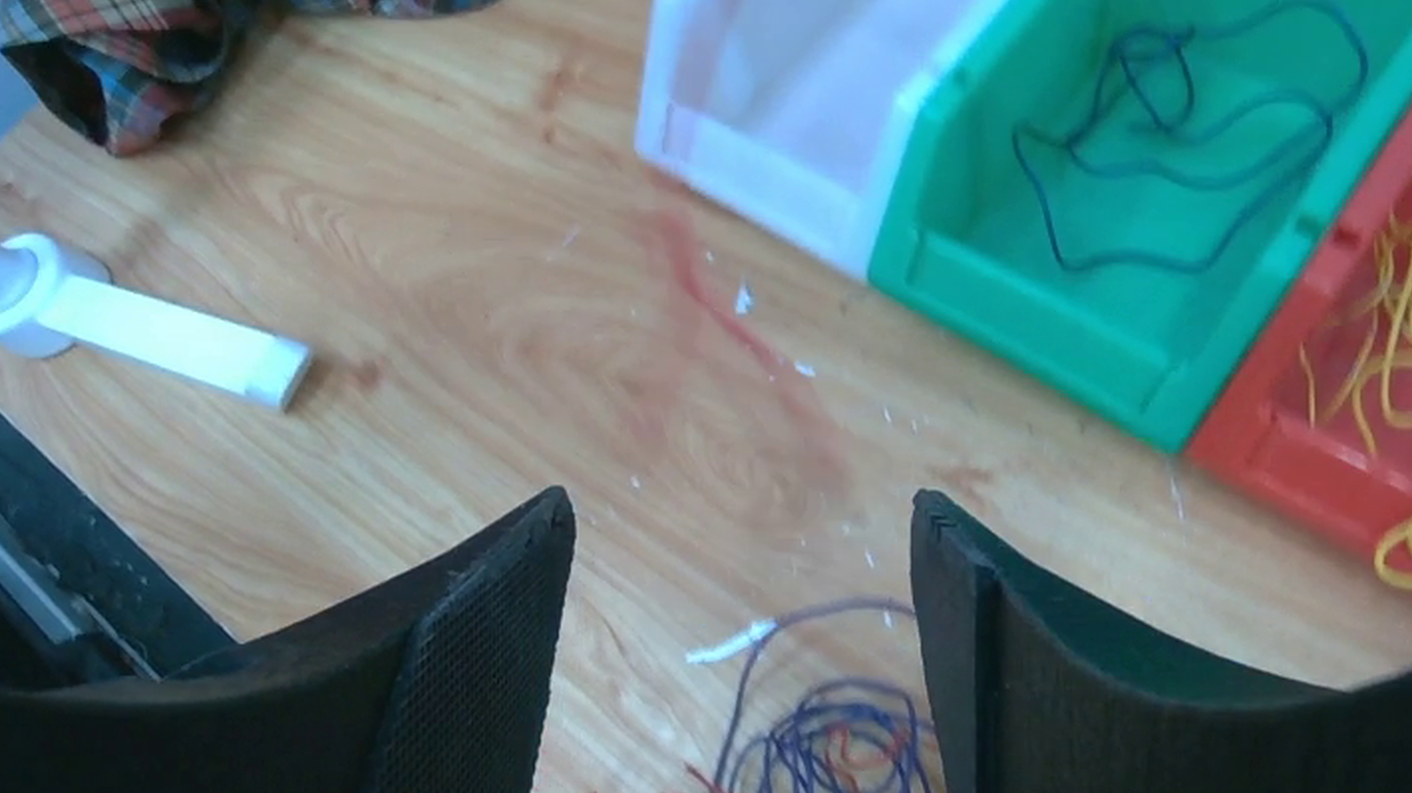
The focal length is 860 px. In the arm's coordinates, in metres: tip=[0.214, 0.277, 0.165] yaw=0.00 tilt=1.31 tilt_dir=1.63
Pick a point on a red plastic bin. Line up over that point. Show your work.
Red plastic bin: at (1335, 475)
Spot straight below the gripper: (857, 654)
Offset right in the image ~ 0.143 m
Offset up in the image ~ 0.038 m
Image right, in the arm's axes = (cos(yaw), sin(yaw)) = (cos(0.00), sin(0.00)) = (1.000, 0.000)
Image up, in the arm's axes = (-sin(yaw), cos(yaw)) = (0.000, 1.000)
Move = offset right * image right + offset up * image up = 0.143 * (1.000, 0.000) + 0.038 * (0.000, 1.000) = (0.143, 0.038) m
Goal = tip + move = (0.214, 0.277) + (0.143, 0.038) = (0.357, 0.315) m
Distance to move = sqrt(0.143**2 + 0.038**2) = 0.148 m
Lined up to begin with (within 0.02 m)? 0.148 >= 0.02, so no
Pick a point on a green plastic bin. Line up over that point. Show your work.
Green plastic bin: at (1057, 305)
Spot straight below the gripper: (857, 654)
Offset right in the image ~ 0.074 m
Offset up in the image ~ 0.100 m
Image right, in the arm's axes = (cos(yaw), sin(yaw)) = (cos(0.00), sin(0.00)) = (1.000, 0.000)
Image up, in the arm's axes = (-sin(yaw), cos(yaw)) = (0.000, 1.000)
Move = offset right * image right + offset up * image up = 0.074 * (1.000, 0.000) + 0.100 * (0.000, 1.000) = (0.074, 0.100) m
Goal = tip + move = (0.214, 0.277) + (0.074, 0.100) = (0.288, 0.377) m
Distance to move = sqrt(0.074**2 + 0.100**2) = 0.124 m
Lined up to begin with (within 0.02 m)? 0.124 >= 0.02, so no
